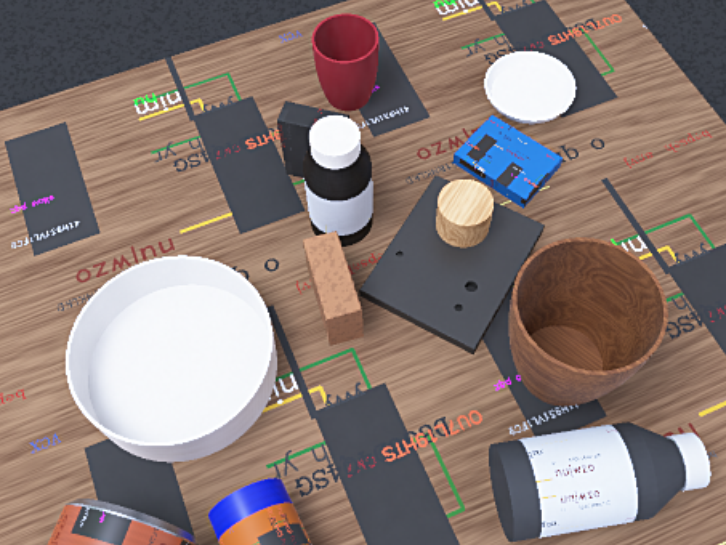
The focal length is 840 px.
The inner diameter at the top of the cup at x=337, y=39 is 0.04 m.
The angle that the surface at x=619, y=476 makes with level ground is 17°.
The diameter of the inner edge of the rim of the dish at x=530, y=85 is 0.06 m.
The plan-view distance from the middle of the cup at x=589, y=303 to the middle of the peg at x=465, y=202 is 0.11 m.
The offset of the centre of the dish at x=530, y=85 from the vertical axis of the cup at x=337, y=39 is 0.14 m.
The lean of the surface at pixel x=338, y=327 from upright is 0°.
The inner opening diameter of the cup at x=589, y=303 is 0.08 m.
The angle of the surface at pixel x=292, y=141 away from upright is 0°.
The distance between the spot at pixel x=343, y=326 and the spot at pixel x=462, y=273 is 0.09 m.
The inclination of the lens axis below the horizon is 61°.
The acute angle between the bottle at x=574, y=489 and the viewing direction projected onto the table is 84°.
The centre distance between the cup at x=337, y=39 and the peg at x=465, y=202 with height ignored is 0.15 m.
